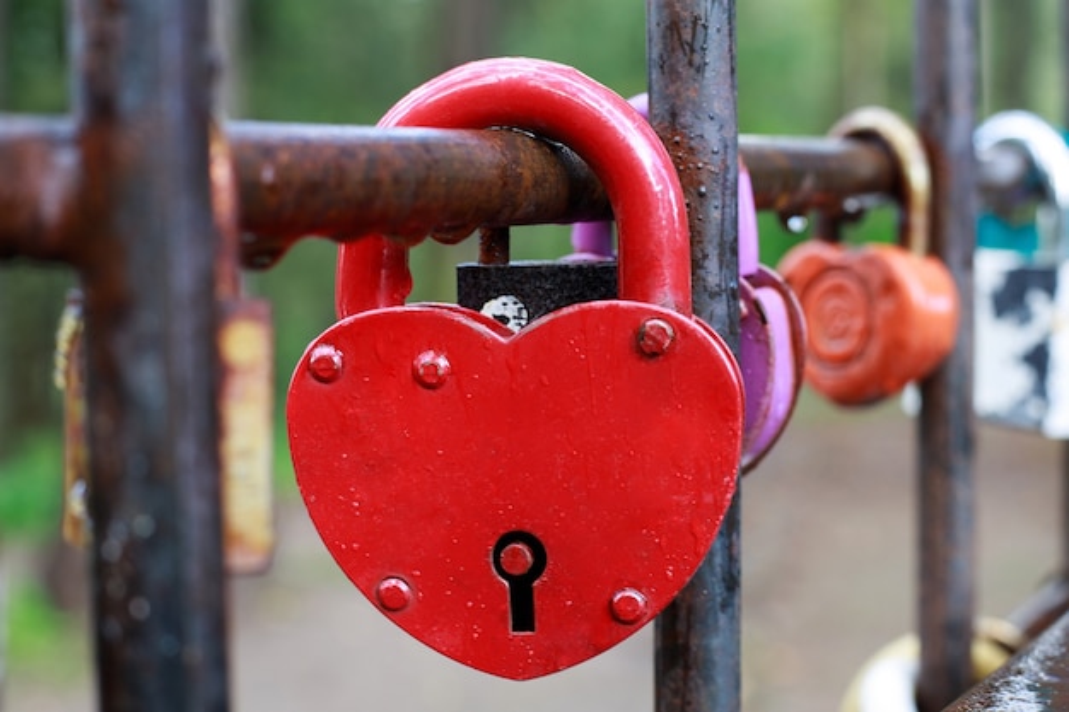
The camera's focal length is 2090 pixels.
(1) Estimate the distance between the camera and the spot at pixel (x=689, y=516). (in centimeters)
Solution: Approximately 32.4 cm.
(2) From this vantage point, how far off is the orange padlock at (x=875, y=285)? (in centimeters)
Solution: Approximately 52.0 cm.
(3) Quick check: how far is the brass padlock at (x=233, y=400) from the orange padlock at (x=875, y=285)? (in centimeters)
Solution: Approximately 28.4 cm.
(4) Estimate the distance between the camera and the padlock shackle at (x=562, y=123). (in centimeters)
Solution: Approximately 33.4 cm.
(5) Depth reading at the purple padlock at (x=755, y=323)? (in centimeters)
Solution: Approximately 38.4 cm.
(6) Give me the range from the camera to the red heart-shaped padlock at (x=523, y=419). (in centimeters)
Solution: Approximately 32.3 cm.
